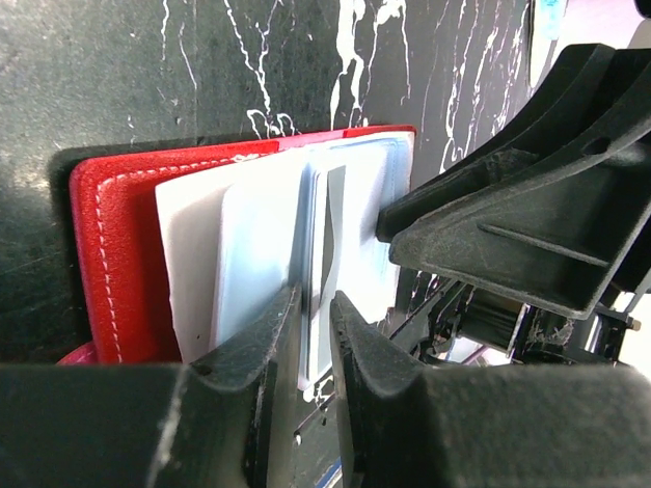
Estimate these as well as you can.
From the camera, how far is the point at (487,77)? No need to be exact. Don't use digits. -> three hundred six millimetres
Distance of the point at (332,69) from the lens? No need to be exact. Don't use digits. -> one hundred forty-one millimetres
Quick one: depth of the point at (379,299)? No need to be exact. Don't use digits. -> two hundred seven millimetres
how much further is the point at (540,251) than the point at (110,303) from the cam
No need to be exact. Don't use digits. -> seventy-three millimetres
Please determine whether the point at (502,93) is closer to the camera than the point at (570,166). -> no
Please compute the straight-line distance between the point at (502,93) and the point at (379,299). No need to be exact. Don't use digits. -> two hundred fifty-six millimetres
